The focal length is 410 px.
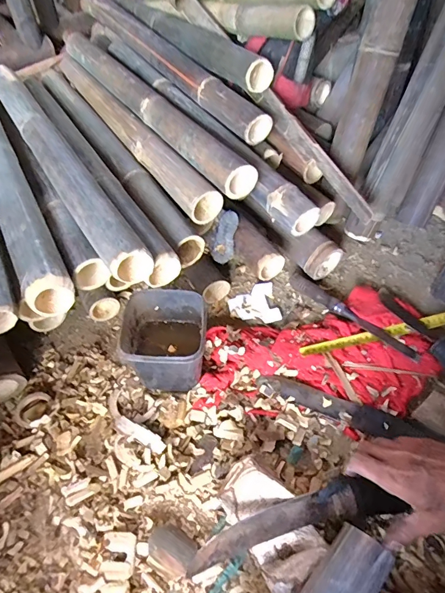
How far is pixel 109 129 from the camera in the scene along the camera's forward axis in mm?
780

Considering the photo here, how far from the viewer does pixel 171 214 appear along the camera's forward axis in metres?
0.63

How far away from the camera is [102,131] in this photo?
779 millimetres

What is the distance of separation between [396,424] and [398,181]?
1.425 ft

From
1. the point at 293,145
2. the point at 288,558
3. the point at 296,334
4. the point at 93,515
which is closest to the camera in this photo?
the point at 288,558

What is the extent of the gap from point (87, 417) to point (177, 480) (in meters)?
0.17

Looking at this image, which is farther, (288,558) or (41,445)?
(41,445)

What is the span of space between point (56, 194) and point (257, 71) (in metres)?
0.41

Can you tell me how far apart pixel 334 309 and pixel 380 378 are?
0.437 ft

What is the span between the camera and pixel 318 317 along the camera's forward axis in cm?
68.7

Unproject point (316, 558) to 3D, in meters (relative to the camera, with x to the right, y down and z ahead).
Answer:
(0.099, 0.277, 0.434)

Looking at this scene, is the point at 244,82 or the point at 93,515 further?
the point at 244,82

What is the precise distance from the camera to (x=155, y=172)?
0.69 metres

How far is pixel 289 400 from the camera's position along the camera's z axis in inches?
23.48

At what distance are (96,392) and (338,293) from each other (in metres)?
0.43

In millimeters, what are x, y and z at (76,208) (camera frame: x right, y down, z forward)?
(-202, -123, 569)

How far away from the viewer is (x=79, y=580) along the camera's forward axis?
47.9 cm

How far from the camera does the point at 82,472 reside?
21.79 inches

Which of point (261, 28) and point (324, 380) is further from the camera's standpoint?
point (261, 28)

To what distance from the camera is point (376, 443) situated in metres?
0.49

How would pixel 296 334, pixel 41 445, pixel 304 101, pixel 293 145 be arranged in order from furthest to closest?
pixel 304 101 > pixel 293 145 > pixel 296 334 > pixel 41 445

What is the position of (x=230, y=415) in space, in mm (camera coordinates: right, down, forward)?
(12, 170, 586)

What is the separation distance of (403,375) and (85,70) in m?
0.88
